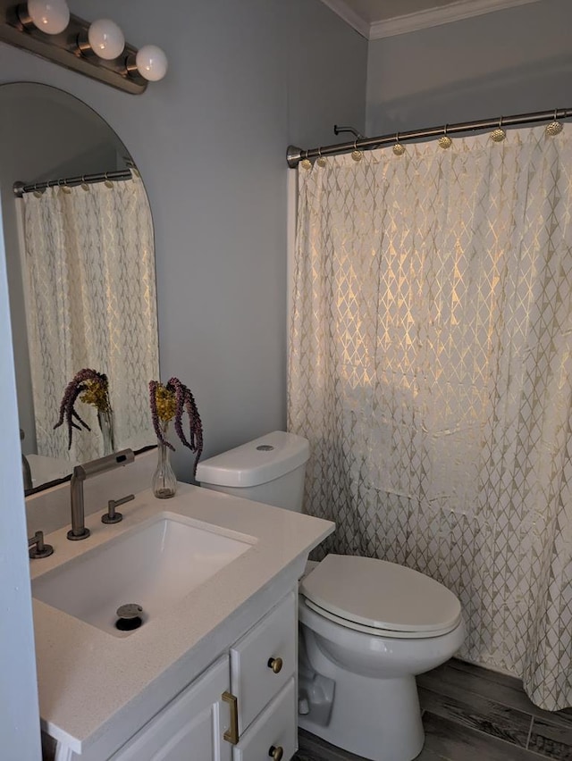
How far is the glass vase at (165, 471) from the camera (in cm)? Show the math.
Edge pixels: (164, 444), (164, 499)
Actual size: about 15.2 cm
Apparent size = 499 - 444 = 55 px
Focal length: about 550 px
Depth = focal length * actual size / apparent size = 550 * 15.2 / 55 = 152.0 cm
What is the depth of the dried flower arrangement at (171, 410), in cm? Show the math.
Edge pixels: (174, 377), (193, 474)
Actual size: about 26.4 cm
Apparent size = sqrt((193 - 174)^2 + (474 - 377)^2) = 99 px
Depth = focal length * actual size / apparent size = 550 * 26.4 / 99 = 146.7 cm
